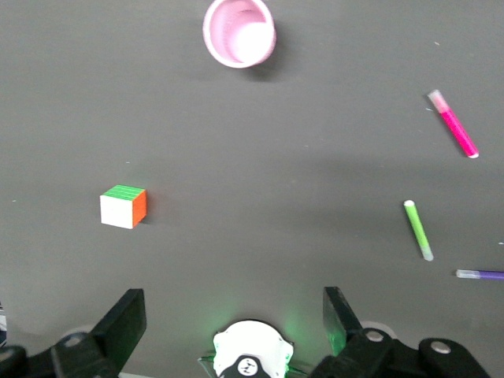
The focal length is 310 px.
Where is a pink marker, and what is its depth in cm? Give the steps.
Position in the image: (436, 98)
Opposite edges: (433, 91), (475, 157)
Size in pixels = √((475 − 433)² + (157 − 91)²) = 78 px
Actual size ≈ 13.1 cm
Distance = focal length × actual size ÷ size in pixels = 310 × 13.1 ÷ 78 = 52.1 cm
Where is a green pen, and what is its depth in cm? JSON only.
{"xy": [410, 206], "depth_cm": 54.1}
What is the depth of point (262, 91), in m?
0.511
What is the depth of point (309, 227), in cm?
59.2
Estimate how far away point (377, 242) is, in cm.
58.5
